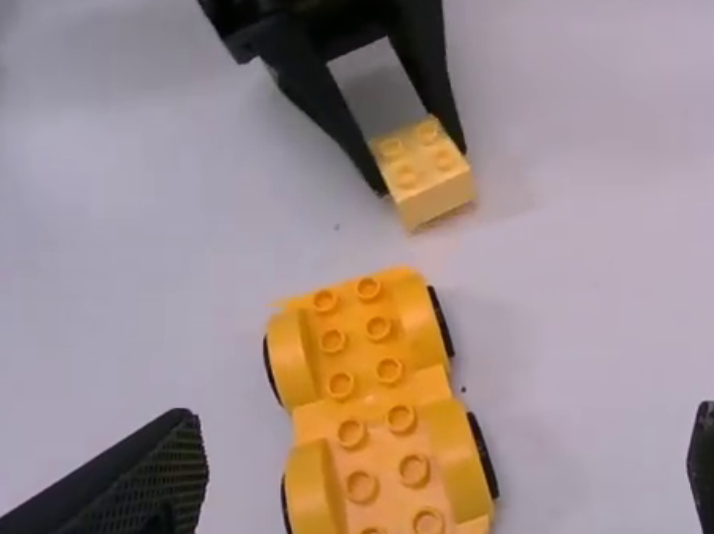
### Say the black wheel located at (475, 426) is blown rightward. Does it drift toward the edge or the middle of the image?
the edge

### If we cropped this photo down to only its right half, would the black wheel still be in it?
yes

